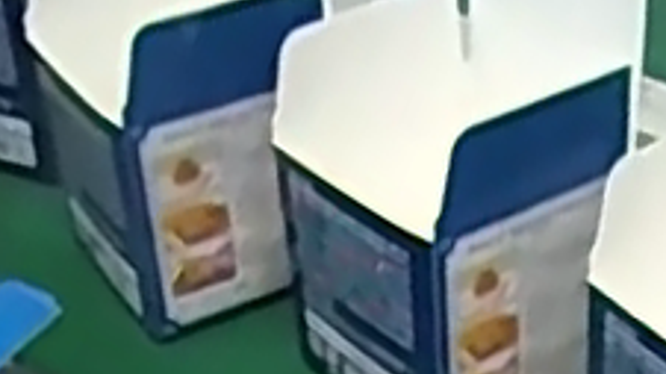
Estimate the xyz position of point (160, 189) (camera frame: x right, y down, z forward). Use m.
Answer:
(-0.058, 0.001, 0.586)

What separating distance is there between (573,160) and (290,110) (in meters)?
0.094

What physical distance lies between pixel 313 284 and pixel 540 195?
93 millimetres

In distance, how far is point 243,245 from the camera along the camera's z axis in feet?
2.002

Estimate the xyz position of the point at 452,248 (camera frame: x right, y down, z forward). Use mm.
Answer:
(36, 18, 509)

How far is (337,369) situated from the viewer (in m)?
0.579

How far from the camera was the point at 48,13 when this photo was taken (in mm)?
623

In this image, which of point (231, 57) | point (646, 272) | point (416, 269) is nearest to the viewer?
point (646, 272)

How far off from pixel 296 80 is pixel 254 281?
9.7 centimetres

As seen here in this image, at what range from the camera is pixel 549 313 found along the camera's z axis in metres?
0.545

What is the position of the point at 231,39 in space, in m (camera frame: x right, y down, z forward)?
(-0.033, -0.049, 0.575)

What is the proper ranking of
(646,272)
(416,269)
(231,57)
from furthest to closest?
(231,57)
(416,269)
(646,272)

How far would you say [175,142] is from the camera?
22.78 inches

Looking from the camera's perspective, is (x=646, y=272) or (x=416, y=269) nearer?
(x=646, y=272)

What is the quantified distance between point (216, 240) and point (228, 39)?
0.245 ft

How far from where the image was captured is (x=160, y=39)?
1.844ft

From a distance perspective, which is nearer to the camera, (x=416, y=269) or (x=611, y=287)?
(x=611, y=287)

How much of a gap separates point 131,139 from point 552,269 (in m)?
0.146

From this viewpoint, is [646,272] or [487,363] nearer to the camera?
[646,272]

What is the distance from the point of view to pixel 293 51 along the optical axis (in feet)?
1.796

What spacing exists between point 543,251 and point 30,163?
0.255 meters

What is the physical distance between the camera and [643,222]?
0.473m

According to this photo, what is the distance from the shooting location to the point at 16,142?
698 millimetres
